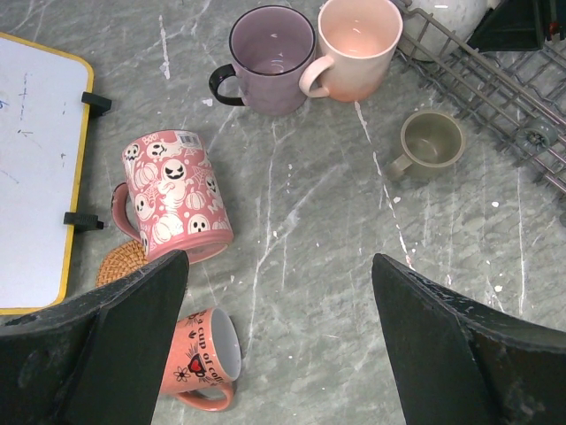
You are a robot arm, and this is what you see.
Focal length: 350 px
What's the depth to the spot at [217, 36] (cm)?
46.2
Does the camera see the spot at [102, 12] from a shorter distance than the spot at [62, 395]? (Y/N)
N.
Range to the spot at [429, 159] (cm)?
40.0
